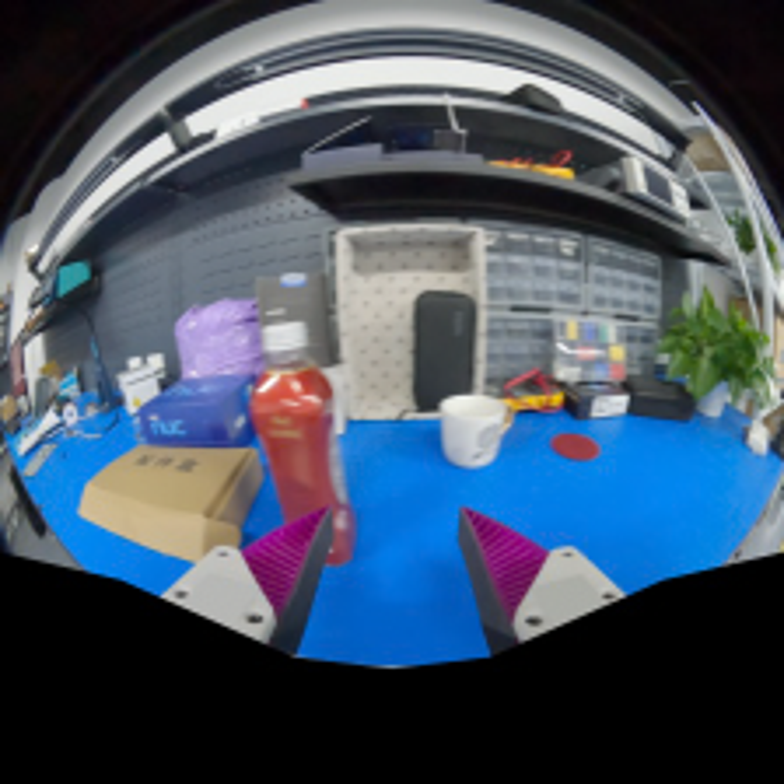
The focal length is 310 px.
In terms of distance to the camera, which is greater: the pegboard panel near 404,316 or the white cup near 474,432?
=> pegboard panel
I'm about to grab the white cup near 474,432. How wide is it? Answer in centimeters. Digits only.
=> 8.1
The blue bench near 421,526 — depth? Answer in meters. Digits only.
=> 0.318
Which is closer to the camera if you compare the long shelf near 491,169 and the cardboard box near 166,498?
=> cardboard box
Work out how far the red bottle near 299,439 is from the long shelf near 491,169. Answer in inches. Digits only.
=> 20.6
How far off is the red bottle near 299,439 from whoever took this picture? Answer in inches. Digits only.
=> 8.6
